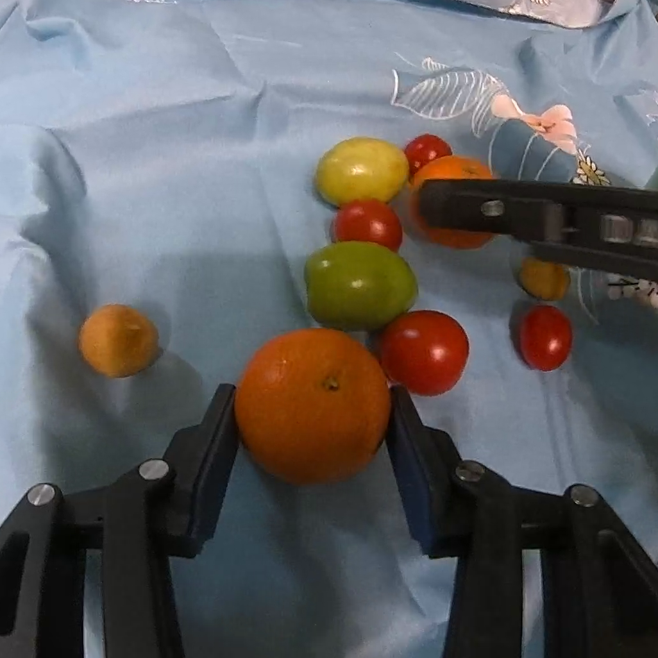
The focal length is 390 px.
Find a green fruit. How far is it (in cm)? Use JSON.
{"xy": [360, 284], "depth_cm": 13.1}
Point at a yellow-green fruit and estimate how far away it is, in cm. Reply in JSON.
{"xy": [360, 168], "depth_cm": 16.4}
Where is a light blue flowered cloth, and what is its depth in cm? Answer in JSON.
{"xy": [132, 110], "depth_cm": 15.5}
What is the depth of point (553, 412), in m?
0.148
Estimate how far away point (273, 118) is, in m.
0.190
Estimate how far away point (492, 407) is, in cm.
14.5
